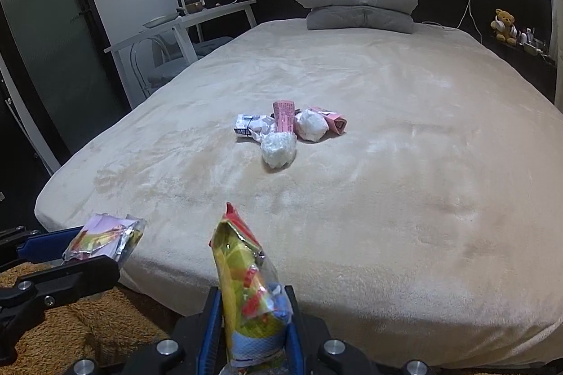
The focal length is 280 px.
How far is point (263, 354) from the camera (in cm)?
9.6
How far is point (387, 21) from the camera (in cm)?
102.3
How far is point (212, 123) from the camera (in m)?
0.53
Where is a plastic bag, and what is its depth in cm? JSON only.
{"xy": [258, 308], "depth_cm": 9.1}
